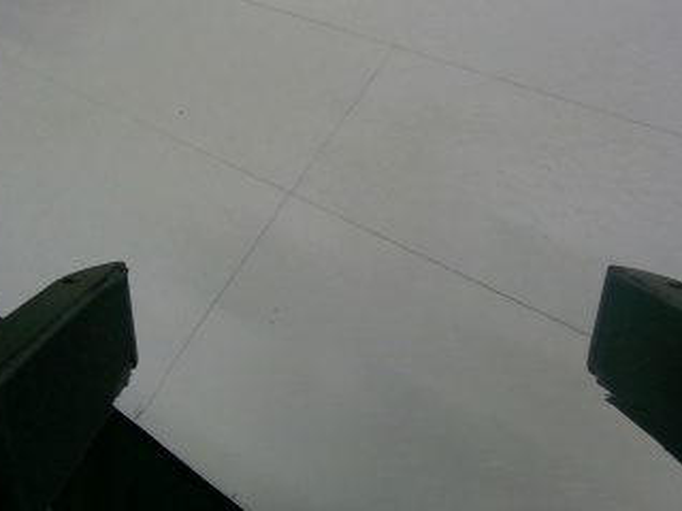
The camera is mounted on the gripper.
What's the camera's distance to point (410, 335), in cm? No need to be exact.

17 cm.

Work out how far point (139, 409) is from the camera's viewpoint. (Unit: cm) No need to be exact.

17 cm.

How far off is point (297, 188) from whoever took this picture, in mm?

201 mm.

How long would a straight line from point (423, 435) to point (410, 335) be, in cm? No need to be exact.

3 cm.

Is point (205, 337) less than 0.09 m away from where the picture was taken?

No.

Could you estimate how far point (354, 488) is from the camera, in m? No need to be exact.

0.15 m.

